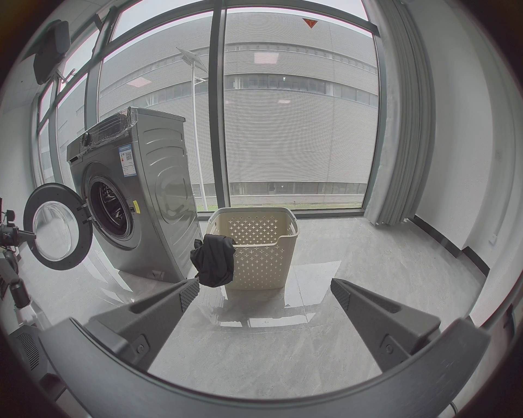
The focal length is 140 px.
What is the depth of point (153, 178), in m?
0.46
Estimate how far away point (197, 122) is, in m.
0.92
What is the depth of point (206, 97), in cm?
83.9
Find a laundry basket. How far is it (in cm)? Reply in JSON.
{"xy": [264, 234], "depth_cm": 77.1}
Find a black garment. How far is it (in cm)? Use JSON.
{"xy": [211, 257], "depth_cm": 47.9}
